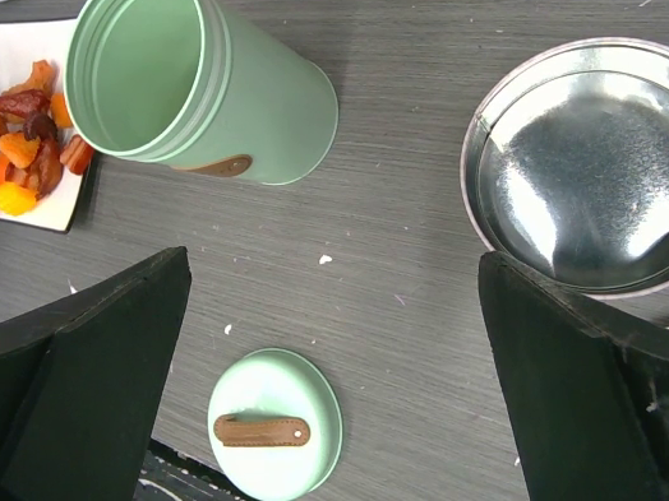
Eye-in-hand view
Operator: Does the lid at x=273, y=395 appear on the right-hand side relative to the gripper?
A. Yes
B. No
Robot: B.
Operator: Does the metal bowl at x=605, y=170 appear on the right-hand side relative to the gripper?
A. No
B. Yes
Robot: B.
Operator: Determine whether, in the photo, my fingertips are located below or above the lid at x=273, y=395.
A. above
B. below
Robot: A.
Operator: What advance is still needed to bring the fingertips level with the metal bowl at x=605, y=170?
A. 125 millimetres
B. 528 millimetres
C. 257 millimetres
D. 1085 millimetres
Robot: A.
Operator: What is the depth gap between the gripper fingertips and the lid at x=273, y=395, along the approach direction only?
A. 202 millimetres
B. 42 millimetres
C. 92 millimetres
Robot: B.
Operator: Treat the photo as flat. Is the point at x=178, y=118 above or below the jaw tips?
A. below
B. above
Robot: B.
